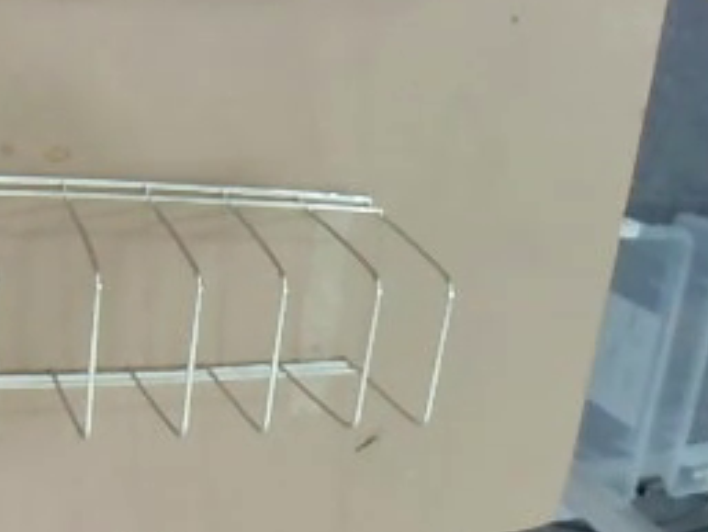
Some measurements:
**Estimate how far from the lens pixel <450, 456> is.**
22.3 in

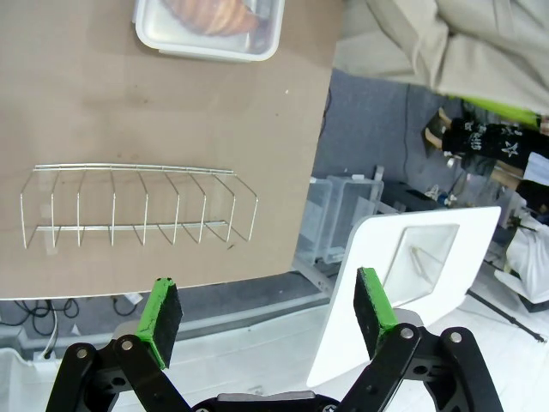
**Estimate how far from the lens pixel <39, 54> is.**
11.0 in

